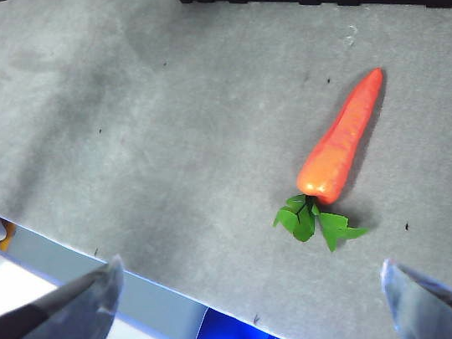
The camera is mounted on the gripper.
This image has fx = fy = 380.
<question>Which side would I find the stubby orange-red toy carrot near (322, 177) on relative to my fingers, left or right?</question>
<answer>right</answer>
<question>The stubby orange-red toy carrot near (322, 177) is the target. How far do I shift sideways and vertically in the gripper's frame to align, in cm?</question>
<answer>6.0 right and 3.2 down</answer>
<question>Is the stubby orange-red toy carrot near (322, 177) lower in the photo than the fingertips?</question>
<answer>no</answer>
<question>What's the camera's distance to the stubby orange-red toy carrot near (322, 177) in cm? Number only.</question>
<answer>33.5</answer>
